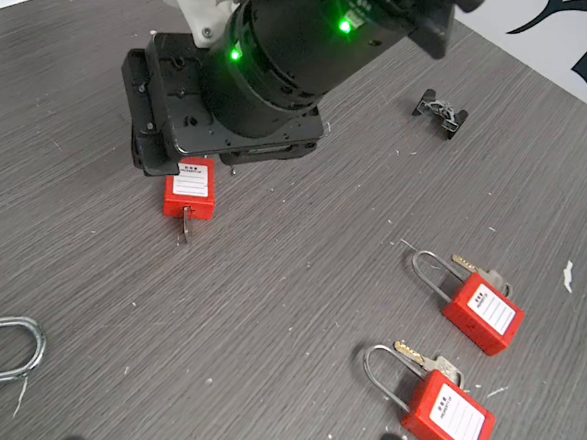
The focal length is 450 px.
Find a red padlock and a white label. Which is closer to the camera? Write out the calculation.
Red padlock: at (481, 310), depth ~ 34.1 cm
White label: at (454, 413), depth ~ 29.2 cm
Comparison: 29.2 < 34.1
Answer: white label
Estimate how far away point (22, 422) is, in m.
0.261
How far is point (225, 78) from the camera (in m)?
0.221
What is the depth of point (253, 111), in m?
0.223
